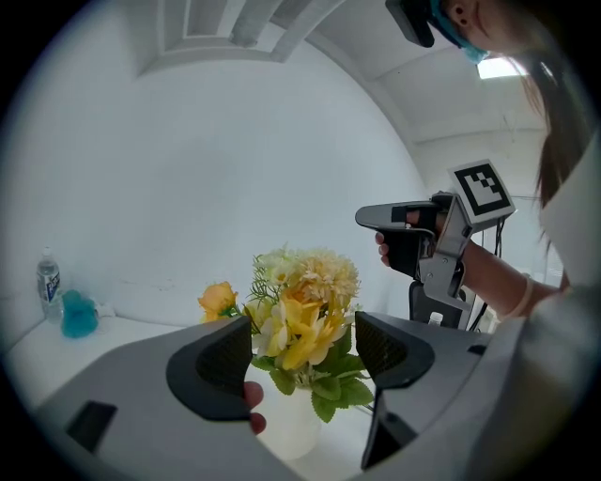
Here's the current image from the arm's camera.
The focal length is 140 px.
[request] Given point x=238, y=116 and point x=313, y=134, return the one closer to the camera.
[reply] Should be point x=238, y=116.
[request] What's the depth of point x=336, y=250 in this frame?
[reply] Maybe 69.7 cm.
[request] Depth of point x=285, y=146 from the viewer?
[reply] Roughly 49.8 cm from the viewpoint.
[request] What's the camera's distance to point x=203, y=188?
[reply] I'd estimate 36.5 cm.
[request] Okay, point x=255, y=190 versus point x=362, y=155: which one's closer to the camera?
[reply] The nearer one is point x=255, y=190.
